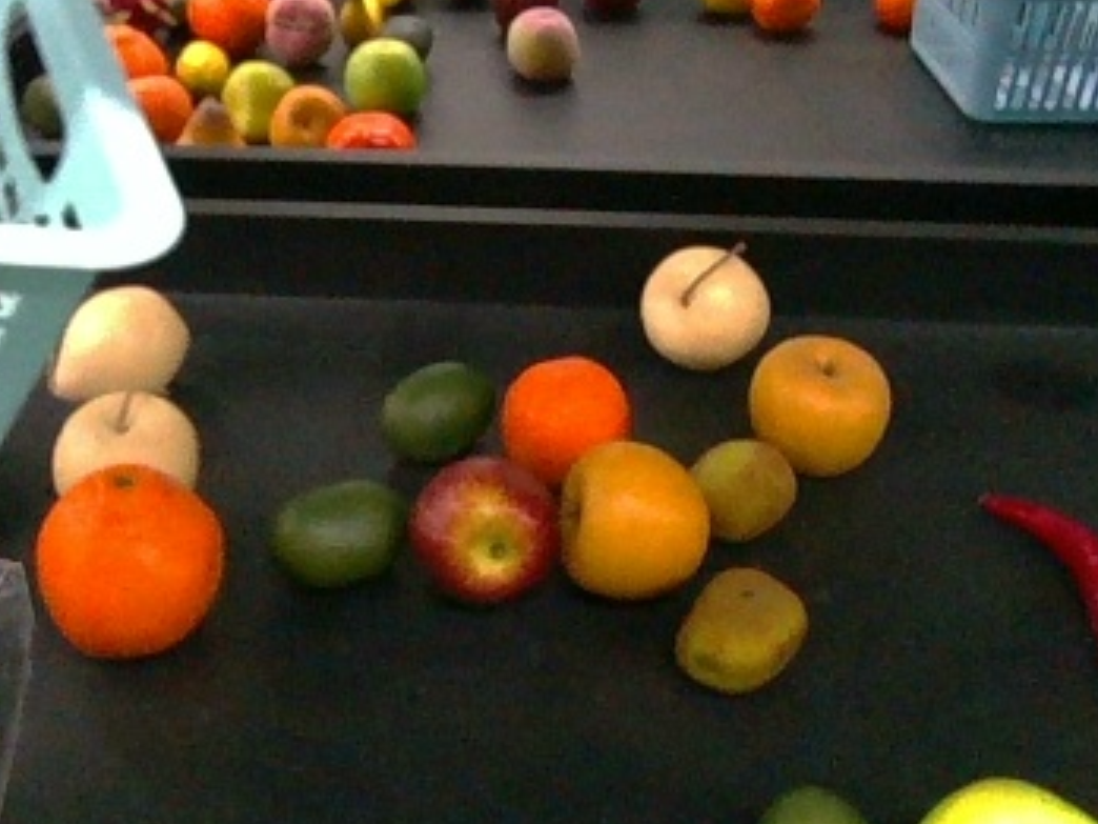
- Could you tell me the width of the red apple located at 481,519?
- 78 millimeters
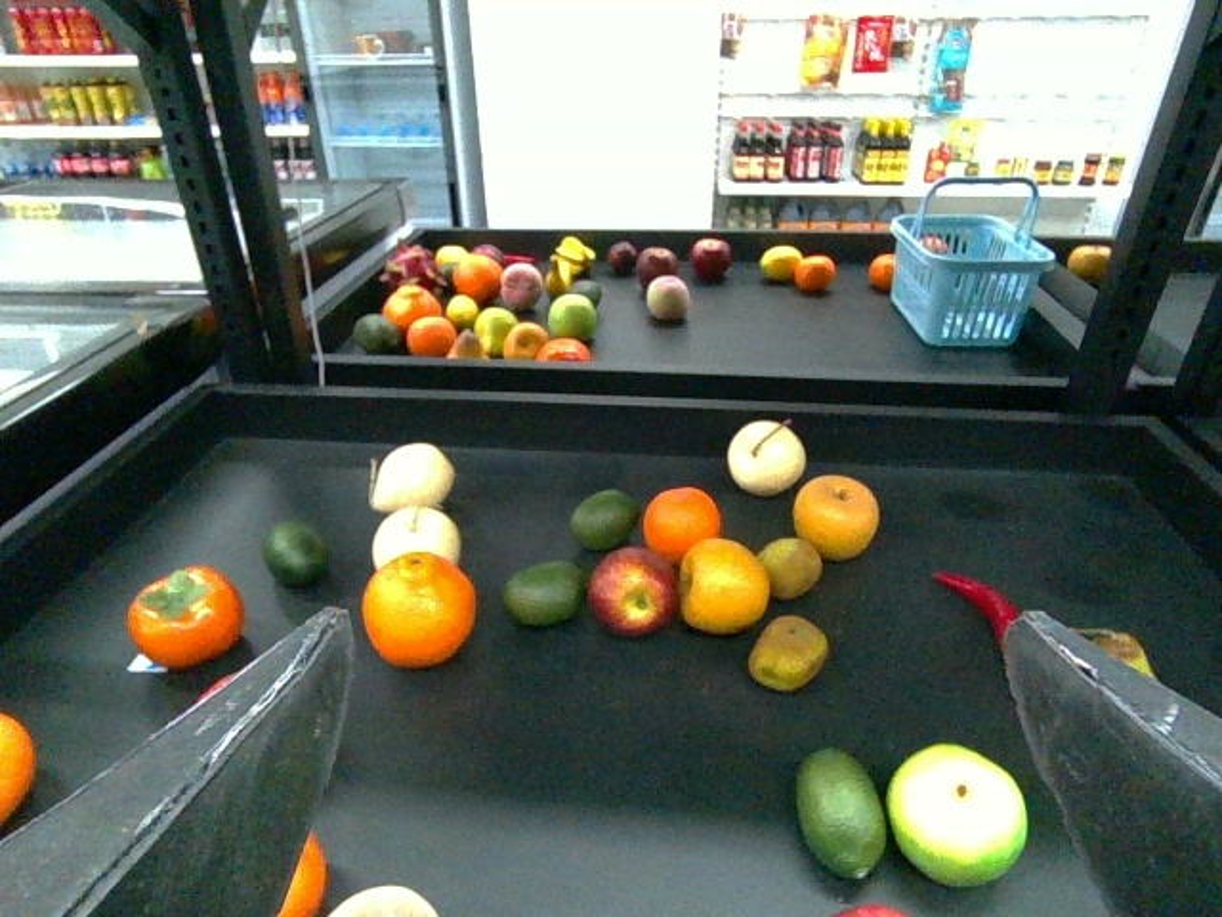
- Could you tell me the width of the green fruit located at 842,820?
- 55 millimeters
